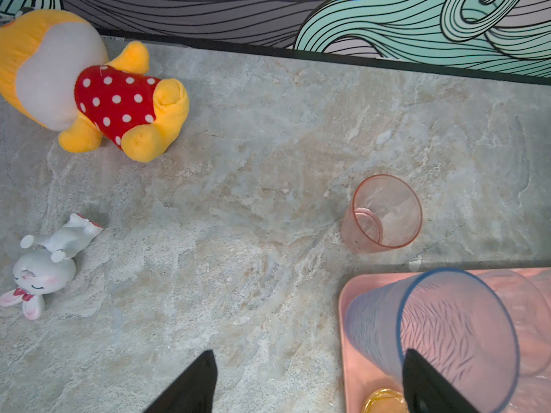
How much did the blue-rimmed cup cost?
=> I can't tell its price from the photo.
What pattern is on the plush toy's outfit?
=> It has white polka dots on red.
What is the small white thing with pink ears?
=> A rabbit figurine
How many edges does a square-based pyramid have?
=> Eight edges
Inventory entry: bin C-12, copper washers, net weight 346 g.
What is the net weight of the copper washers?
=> 346 g
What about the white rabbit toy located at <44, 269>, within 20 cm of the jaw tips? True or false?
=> false
